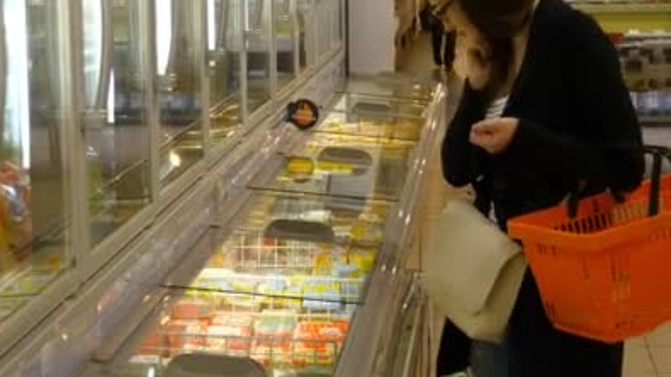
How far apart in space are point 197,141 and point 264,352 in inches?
41.2

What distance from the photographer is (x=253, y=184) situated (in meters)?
4.43

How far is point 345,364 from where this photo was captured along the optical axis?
9.51 feet

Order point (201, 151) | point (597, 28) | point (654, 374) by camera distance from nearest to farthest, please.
1. point (597, 28)
2. point (201, 151)
3. point (654, 374)

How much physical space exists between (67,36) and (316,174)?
210 cm

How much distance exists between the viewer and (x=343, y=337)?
3.09 meters

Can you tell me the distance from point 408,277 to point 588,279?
1.39 meters

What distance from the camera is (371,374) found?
2955mm

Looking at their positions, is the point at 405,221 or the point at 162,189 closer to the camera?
the point at 162,189

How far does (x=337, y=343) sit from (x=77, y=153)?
2.26ft

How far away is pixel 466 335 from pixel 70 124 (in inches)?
48.0

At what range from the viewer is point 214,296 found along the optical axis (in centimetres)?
326

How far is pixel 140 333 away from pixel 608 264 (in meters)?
0.93

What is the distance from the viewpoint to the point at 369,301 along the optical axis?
342cm

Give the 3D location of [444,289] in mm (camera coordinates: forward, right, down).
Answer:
(3357, 241, 224)

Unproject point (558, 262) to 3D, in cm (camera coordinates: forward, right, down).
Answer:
(303, 44, 15)

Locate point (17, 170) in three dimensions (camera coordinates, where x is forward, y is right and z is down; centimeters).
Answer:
(256, -54, -3)

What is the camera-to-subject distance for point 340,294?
345cm

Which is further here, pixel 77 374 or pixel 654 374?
pixel 654 374

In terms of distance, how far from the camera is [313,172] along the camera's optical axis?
474cm

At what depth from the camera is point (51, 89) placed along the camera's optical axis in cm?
267

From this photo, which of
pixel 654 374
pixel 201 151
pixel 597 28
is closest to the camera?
pixel 597 28

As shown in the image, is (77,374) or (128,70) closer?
(77,374)
